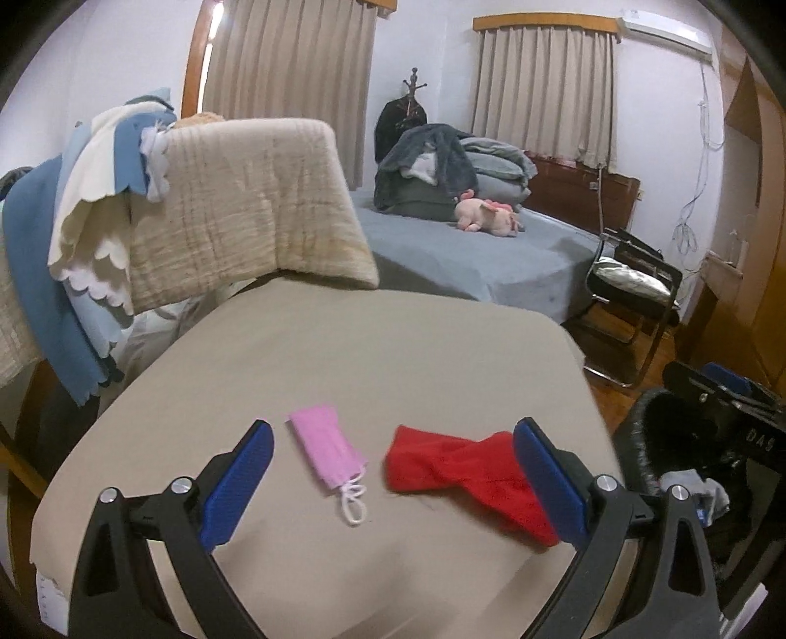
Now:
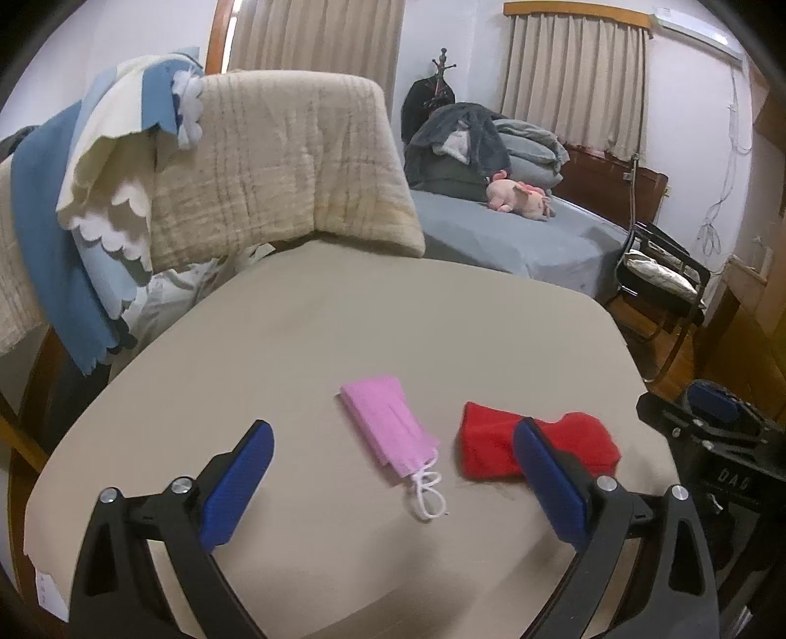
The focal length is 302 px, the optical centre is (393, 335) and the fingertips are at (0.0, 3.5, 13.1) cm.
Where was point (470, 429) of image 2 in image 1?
[399, 449]
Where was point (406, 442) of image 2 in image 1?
[335, 461]
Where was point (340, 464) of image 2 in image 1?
[286, 478]
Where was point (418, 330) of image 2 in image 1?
[363, 361]
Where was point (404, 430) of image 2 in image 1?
[334, 451]
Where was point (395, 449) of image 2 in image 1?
[326, 466]
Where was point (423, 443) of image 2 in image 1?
[351, 461]
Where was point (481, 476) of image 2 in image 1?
[403, 489]
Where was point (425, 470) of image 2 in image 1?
[352, 483]
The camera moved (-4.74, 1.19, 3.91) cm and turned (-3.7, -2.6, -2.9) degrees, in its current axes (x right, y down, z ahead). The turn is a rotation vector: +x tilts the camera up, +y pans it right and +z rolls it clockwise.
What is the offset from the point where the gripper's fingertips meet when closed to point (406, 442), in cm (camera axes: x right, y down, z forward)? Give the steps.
Same point in image 1: (335, 461)
Lens distortion: too large to triangulate
Depth ≈ 18.9 cm
Right of the camera ≈ 0.9 cm
Down from the camera ≈ 7.1 cm
Offset = (right, down, depth) - fingertips = (0.9, 7.1, 18.9) - (0.0, 3.5, 13.1) = (0.9, 3.6, 5.8) cm
Would the fingertips close on that exact spot? no
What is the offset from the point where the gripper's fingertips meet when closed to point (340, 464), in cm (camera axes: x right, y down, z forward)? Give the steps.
Same point in image 1: (286, 478)
Lens distortion: too large to triangulate
Depth ≈ 18.9 cm
Right of the camera ≈ -3.6 cm
Down from the camera ≈ 8.8 cm
Offset = (right, down, depth) - fingertips = (-3.6, 8.8, 18.9) - (0.0, 3.5, 13.1) = (-3.6, 5.3, 5.8) cm
Would the fingertips close on that exact spot? no
